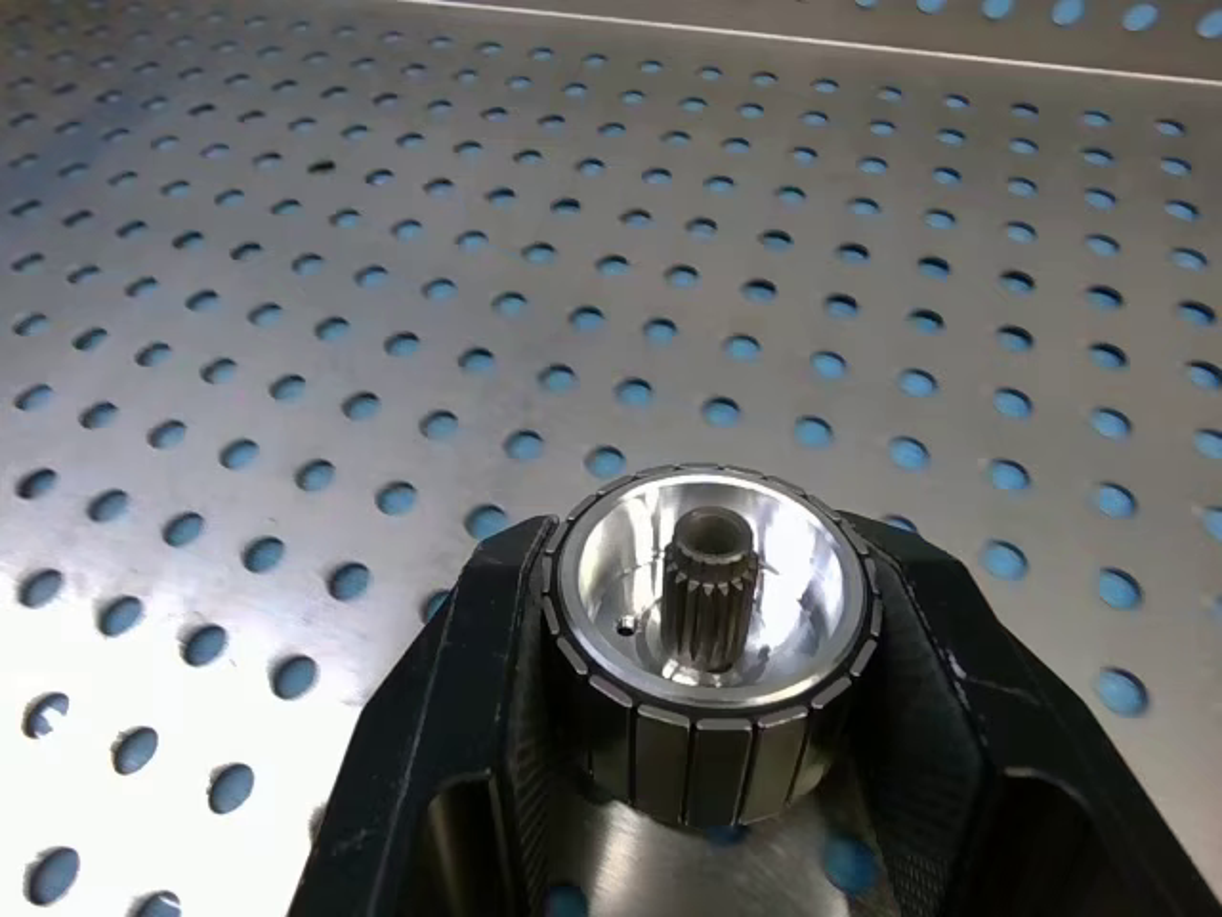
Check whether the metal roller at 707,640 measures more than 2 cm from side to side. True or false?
True.
